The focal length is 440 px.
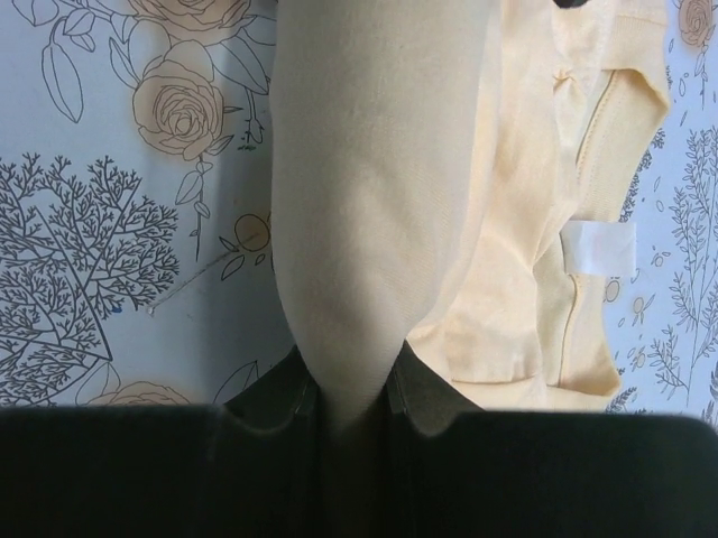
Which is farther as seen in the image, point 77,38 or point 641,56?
point 641,56

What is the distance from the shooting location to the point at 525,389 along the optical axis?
0.647ft

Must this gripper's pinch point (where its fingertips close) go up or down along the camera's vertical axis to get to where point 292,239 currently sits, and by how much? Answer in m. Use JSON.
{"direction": "up", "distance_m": 0.027}

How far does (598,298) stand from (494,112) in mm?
114

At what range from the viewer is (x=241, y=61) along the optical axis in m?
0.138

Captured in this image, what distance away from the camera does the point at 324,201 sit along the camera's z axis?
0.097 m

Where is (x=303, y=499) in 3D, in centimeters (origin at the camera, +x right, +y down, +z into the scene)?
(-0.8, 3.2, 6.2)

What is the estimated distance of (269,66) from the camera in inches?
5.57

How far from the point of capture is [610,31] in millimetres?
186

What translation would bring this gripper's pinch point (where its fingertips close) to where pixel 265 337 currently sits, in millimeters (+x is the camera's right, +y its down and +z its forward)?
(-32, 4, 7)

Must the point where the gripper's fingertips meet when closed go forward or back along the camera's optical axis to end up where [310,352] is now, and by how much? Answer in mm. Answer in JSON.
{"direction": "back", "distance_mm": 48}

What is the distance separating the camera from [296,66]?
0.100 metres

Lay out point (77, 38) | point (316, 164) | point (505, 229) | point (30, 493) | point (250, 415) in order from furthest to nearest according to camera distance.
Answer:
point (505, 229) > point (77, 38) > point (316, 164) > point (250, 415) > point (30, 493)

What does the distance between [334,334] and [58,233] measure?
0.089 meters

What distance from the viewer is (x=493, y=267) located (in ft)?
0.596

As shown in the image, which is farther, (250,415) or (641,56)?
(641,56)

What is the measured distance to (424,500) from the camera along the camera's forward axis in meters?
0.055

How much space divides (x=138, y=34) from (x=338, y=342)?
106 mm

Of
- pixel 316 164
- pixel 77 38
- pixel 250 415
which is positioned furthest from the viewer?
pixel 77 38

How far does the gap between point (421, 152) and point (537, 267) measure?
0.115 metres

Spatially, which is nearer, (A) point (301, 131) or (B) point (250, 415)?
(B) point (250, 415)

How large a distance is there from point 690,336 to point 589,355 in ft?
0.310

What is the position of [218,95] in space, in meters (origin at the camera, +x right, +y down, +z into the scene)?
(-0.044, -0.056, 0.137)

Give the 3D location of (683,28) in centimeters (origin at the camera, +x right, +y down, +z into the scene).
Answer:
(15.9, -12.0, 21.4)

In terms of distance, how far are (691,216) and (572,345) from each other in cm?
11.0

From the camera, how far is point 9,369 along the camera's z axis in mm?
127

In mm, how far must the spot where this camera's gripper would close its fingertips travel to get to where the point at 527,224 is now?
88
